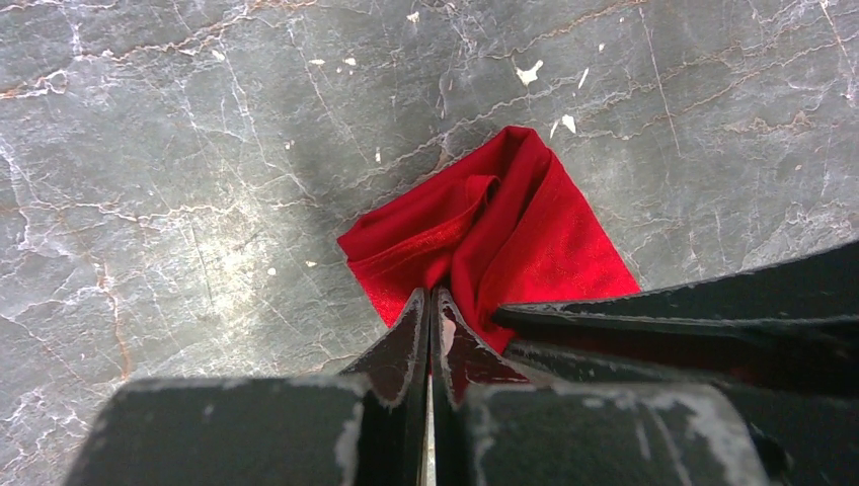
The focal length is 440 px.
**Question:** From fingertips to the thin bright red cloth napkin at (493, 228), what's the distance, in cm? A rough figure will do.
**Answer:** 3 centimeters.

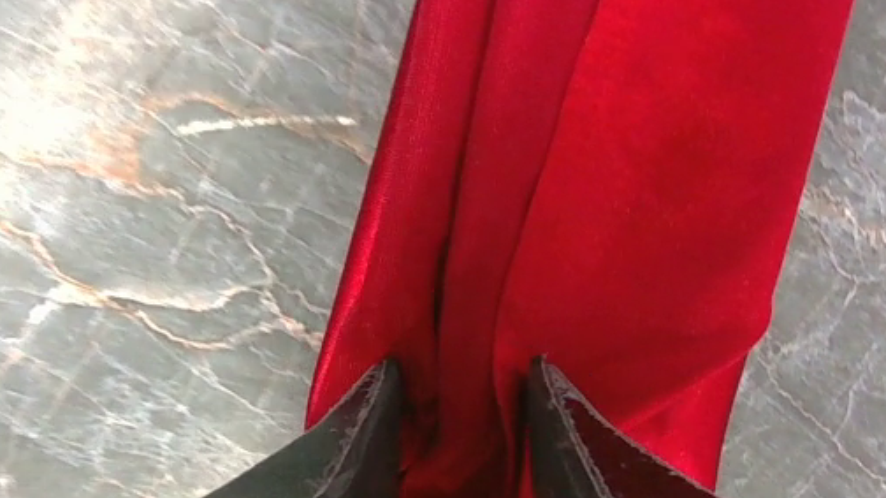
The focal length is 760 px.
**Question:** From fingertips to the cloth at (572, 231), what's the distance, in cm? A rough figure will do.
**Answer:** 4 centimeters.

